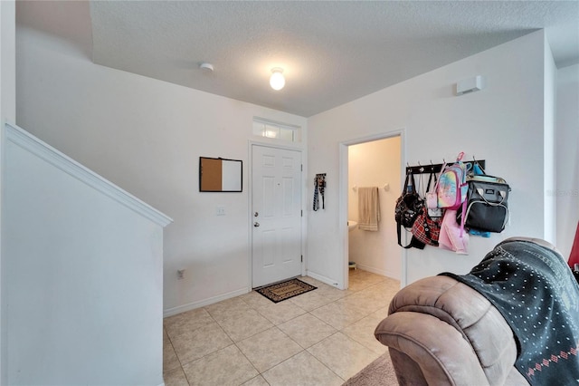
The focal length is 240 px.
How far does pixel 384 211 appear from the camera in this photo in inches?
145

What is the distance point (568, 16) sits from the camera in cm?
158

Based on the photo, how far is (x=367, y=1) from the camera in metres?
1.48

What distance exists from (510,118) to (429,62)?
82cm

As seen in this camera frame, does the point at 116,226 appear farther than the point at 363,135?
No

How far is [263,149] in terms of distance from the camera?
3.26 meters

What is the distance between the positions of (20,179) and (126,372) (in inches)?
49.5

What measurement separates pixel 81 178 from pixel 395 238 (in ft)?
11.8

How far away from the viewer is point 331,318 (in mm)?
2465

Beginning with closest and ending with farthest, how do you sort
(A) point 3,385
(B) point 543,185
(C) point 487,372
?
(C) point 487,372 < (A) point 3,385 < (B) point 543,185

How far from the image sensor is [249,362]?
184 centimetres

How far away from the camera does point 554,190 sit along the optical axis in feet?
6.57

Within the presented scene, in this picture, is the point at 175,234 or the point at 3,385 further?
the point at 175,234

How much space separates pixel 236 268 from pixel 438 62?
120 inches

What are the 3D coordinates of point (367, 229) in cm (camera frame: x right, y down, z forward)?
(125, 59, 382)

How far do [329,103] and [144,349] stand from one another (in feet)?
10.1

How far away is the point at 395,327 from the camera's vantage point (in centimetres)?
67

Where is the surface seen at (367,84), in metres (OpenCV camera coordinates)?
(0.86, -1.18, 2.61)

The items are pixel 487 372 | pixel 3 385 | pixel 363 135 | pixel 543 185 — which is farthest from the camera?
pixel 363 135

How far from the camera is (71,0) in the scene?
5.24 ft

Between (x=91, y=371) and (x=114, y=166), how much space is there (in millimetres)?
1664

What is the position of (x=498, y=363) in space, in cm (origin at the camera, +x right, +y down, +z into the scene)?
(56, 46, 64)

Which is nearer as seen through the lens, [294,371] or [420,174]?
[294,371]
